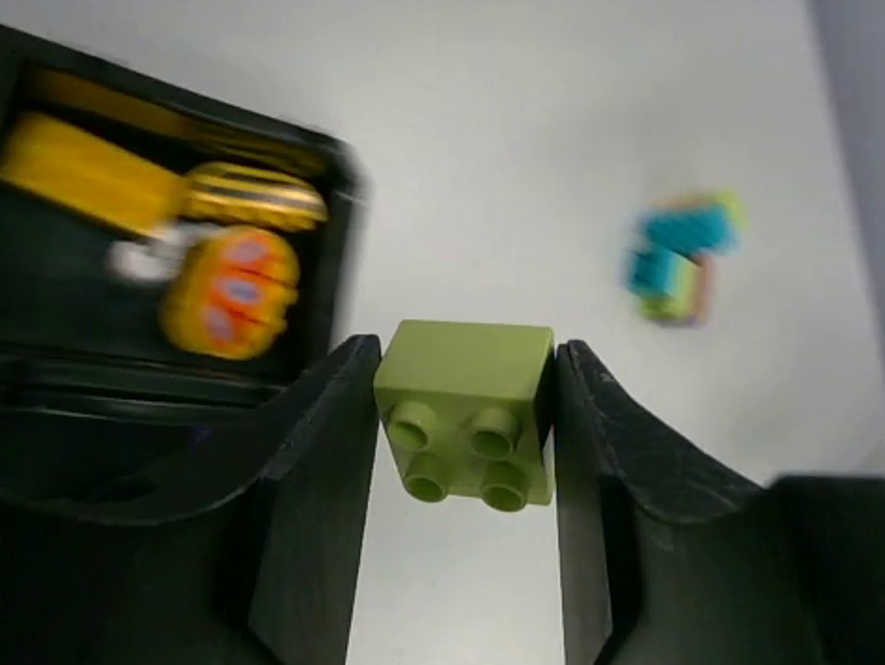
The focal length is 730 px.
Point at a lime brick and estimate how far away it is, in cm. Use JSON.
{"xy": [467, 413], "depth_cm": 12.8}
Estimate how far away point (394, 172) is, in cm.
43.3
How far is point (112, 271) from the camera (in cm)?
33.6
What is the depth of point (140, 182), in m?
0.32
